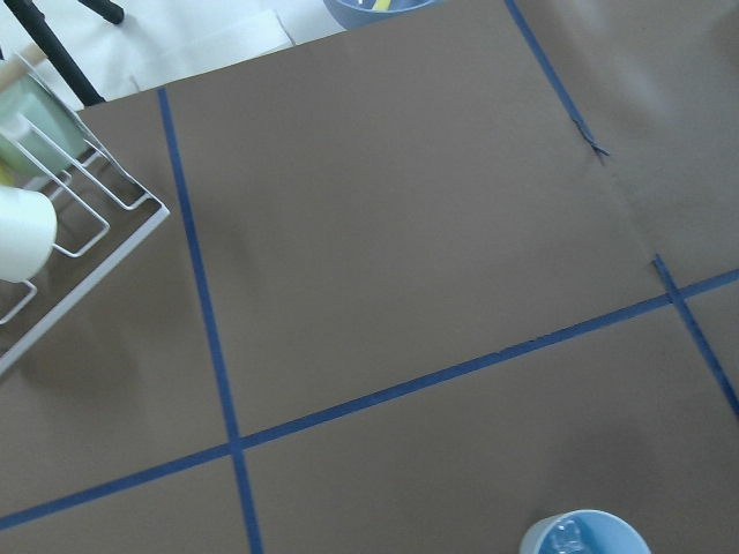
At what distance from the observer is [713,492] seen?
41.7 centimetres

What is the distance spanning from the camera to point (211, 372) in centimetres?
47.0

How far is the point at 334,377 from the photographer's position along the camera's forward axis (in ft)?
1.518

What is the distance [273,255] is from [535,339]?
250 millimetres

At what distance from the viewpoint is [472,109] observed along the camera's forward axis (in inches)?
21.78

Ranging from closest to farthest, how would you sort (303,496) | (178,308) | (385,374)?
(303,496) → (385,374) → (178,308)

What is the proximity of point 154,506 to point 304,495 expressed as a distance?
0.122 m

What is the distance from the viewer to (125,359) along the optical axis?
47.7 cm

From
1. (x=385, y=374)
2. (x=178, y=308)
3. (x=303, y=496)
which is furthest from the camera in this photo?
(x=178, y=308)

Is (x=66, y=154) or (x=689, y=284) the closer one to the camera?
(x=66, y=154)

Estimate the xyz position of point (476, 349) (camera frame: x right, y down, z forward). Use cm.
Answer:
(9.2, 6.0, 46.6)

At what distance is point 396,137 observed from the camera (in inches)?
21.47

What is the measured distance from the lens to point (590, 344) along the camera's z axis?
1.517 feet

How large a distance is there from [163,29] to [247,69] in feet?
0.827

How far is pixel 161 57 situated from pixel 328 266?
17.34 inches

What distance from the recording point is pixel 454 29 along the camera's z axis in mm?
591

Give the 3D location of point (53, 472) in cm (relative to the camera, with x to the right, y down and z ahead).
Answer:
(-26.3, 16.0, 44.5)

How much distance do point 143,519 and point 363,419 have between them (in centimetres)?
19.2

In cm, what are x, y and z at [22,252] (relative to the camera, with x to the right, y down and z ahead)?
(-26.3, -2.1, 40.5)

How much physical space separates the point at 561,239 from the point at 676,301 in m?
0.111

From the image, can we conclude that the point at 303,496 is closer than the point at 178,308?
Yes

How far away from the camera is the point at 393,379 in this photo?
460 millimetres
